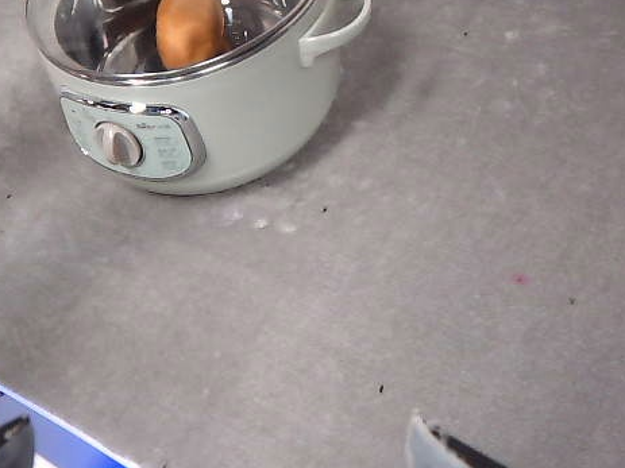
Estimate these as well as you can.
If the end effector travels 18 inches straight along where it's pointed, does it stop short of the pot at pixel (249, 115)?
no
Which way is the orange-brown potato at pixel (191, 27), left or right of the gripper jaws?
left
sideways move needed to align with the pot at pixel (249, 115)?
1.4 centimeters right
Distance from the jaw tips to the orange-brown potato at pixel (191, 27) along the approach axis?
43.1 centimeters
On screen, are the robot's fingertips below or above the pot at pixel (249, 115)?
below
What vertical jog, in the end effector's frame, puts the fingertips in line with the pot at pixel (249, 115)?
4.7 centimeters up
